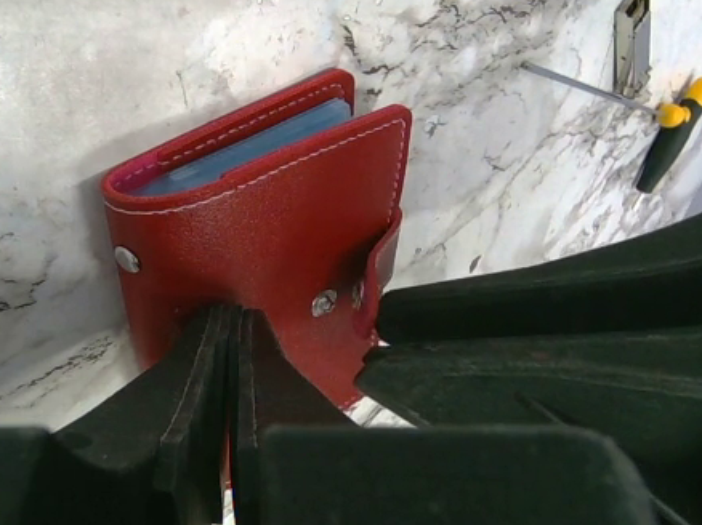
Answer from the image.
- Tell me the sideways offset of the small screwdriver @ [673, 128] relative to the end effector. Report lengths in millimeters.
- 269 millimeters right.
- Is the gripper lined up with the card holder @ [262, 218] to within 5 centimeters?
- Yes.
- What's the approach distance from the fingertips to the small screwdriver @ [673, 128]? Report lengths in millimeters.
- 226 millimeters.
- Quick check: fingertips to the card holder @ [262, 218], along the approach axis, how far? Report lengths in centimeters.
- 1.2 centimeters.
